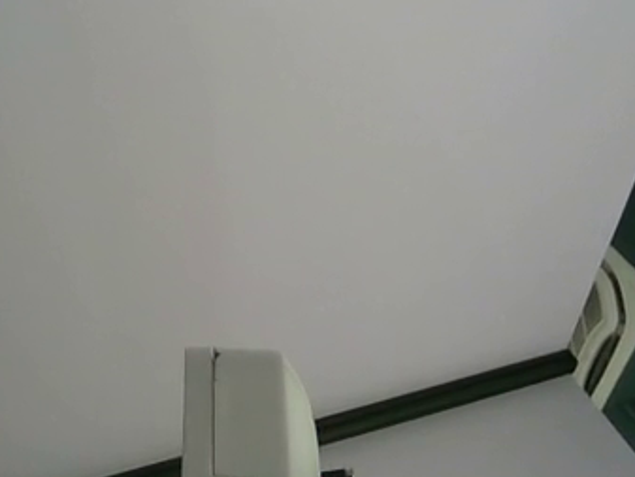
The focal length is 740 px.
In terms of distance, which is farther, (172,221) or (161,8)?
(172,221)

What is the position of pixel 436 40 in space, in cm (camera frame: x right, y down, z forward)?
(11.0, -18.5, 71.1)

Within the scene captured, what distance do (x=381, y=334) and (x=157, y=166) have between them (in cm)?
42.4

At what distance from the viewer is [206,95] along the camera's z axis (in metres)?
0.650

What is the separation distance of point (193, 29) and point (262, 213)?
21.9 cm

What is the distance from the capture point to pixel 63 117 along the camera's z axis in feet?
1.999

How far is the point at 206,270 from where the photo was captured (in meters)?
0.784

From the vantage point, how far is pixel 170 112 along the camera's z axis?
0.647m

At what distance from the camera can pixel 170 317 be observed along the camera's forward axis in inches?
31.78

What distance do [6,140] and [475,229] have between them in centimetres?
55.0

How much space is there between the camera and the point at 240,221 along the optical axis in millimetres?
758

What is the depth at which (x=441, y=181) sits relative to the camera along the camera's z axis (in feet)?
2.735

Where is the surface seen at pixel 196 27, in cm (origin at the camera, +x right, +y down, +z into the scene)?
(-10.0, -17.3, 60.7)

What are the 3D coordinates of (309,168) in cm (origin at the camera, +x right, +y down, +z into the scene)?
(-0.9, -7.0, 75.0)

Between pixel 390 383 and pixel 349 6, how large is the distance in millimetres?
581

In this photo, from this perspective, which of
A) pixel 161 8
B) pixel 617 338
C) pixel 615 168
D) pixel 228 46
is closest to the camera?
pixel 161 8

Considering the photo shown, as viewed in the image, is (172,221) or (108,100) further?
(172,221)

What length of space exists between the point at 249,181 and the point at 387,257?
225 mm

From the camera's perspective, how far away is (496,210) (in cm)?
90.1

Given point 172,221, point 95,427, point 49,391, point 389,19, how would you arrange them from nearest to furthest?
point 389,19 → point 172,221 → point 49,391 → point 95,427

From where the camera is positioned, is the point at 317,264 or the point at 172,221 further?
the point at 317,264

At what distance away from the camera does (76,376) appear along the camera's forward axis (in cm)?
80.7

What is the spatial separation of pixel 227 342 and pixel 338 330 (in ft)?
0.488
